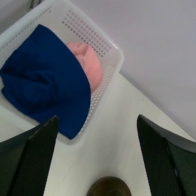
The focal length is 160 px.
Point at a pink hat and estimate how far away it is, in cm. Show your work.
Position in the image: (87, 65)
Endpoints: (77, 42), (99, 84)
Apparent size = sqrt((99 - 77)**2 + (84 - 42)**2) = 47 px
True size ~ 13.3 cm
Distance = focal length * true size / apparent size = 160 * 13.3 / 47 = 45.3 cm
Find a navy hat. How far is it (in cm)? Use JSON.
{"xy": [44, 84], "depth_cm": 35.4}
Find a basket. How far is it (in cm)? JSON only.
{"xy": [108, 49], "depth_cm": 49.6}
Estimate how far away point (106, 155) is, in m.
0.50
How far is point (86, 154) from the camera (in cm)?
46.4
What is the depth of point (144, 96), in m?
0.66
